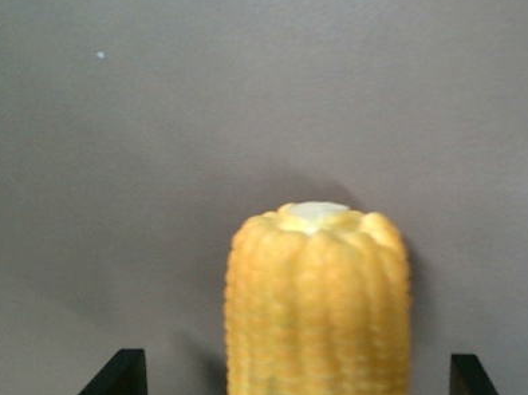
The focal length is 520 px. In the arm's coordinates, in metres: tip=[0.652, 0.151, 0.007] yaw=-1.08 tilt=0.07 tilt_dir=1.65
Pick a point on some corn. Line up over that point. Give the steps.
Corn: pixel (318, 350)
Going straight down, the gripper lands at: (302, 364)
Gap right in the image ≈ 0.008 m
Gap up in the image ≈ 0.019 m
Image right, in the arm's axes = (cos(yaw), sin(yaw)) = (cos(-1.08), sin(-1.08)) = (0.471, -0.882)
Image up, in the arm's axes = (-sin(yaw), cos(yaw)) = (0.882, 0.471)
Move = gap right × image right + gap up × image up = 0.008 × (0.471, -0.882) + 0.019 × (0.882, 0.471) = (0.021, 0.002) m
Goal = tip + move = (0.652, 0.151) + (0.021, 0.002) = (0.673, 0.153) m
Distance to move = √(0.021² + 0.002²) = 0.021 m
Lined up already (within 0.02 m)? 0.021 ≥ 0.02, so no
